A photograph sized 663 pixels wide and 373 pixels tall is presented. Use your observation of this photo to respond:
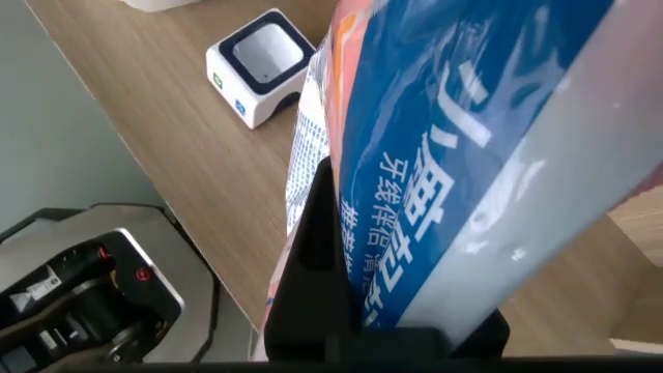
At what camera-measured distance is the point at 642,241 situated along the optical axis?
0.447 m

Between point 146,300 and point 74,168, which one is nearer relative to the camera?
point 146,300

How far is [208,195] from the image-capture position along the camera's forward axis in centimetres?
38.4

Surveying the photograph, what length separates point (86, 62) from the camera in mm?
401

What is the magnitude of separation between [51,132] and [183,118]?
3.013 feet

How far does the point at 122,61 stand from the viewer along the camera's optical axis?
412 mm

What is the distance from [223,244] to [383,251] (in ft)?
1.092

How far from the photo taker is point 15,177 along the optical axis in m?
0.952

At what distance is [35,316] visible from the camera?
0.740 meters

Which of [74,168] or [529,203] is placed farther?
[74,168]

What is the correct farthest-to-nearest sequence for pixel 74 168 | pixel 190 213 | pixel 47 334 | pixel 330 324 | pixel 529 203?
pixel 74 168, pixel 47 334, pixel 190 213, pixel 330 324, pixel 529 203

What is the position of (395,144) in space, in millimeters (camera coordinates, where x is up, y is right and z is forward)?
(7, 11, 58)

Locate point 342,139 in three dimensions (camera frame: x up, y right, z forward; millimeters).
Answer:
(9, 2, 68)

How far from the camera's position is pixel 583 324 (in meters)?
0.428

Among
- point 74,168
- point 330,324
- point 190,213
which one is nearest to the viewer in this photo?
point 330,324

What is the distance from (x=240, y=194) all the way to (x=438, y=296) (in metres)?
0.356

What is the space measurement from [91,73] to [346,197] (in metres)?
0.457

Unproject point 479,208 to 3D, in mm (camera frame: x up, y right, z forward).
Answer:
(-3, 21, 48)

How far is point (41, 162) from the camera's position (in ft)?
3.187

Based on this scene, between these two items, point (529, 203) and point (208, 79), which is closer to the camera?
point (529, 203)

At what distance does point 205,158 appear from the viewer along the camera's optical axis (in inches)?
15.63

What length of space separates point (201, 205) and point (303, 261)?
32.5 centimetres

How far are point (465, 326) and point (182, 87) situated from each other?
17.28 inches
